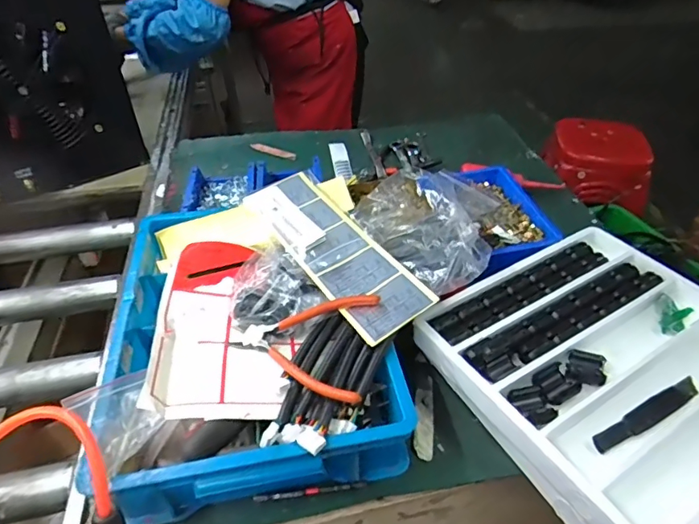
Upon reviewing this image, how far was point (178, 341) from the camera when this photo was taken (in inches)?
18.84

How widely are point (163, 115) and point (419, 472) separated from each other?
0.998m

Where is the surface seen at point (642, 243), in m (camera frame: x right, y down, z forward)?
(0.884, -0.054, 1.425)

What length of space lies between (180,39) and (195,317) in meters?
0.845

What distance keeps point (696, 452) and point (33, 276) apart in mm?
1281

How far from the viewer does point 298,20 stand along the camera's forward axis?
124.6cm

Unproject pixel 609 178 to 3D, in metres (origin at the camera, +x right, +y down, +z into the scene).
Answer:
(0.821, -0.265, 1.497)

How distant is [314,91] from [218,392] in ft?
3.542

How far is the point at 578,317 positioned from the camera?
0.513m

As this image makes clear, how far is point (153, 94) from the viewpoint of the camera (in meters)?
1.211

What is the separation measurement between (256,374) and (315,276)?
0.406 ft

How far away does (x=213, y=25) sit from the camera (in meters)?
1.105

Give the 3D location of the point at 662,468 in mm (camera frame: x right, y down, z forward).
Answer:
(372, 245, 560)

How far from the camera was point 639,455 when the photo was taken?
1.355 ft

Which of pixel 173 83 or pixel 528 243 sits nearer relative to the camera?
pixel 528 243

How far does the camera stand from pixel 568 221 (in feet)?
2.581

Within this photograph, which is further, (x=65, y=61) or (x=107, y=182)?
(x=107, y=182)

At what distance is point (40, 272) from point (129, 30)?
587 mm

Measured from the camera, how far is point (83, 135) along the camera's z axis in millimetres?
867

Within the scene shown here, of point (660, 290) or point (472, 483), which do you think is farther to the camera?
point (660, 290)

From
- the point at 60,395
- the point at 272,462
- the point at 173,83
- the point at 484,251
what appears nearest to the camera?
the point at 272,462

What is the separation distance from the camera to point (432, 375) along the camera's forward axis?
54.4cm

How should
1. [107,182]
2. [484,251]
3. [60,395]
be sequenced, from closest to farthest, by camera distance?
[484,251] → [60,395] → [107,182]
